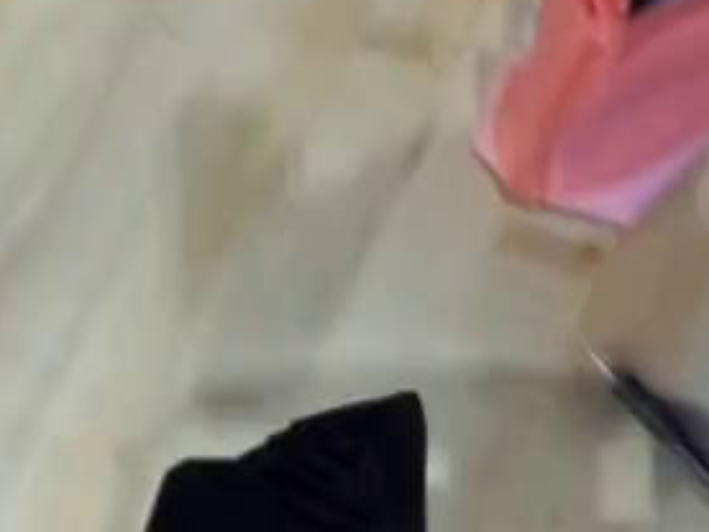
Query: the depth at the bag near (684, 39) (m)? Format: JSON
Result: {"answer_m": 0.318}
Query: the depth at the spot at (162, 3) (m)? Format: JSON
Result: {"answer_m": 0.430}
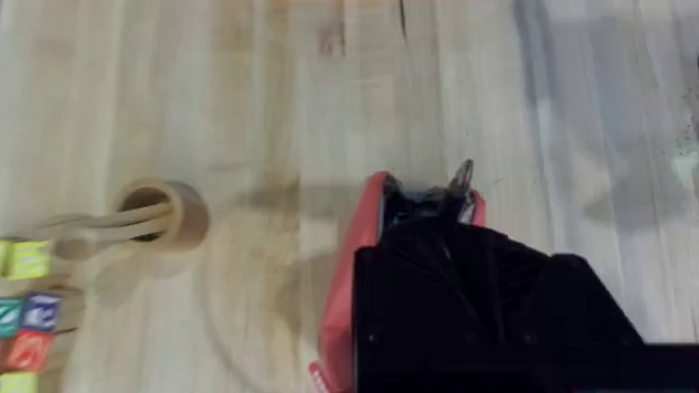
Query: the depth at the spot at (105, 65) (m)? Format: JSON
Result: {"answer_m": 0.401}
Query: the depth at the spot at (561, 145) (m)? Format: JSON
Result: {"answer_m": 0.373}
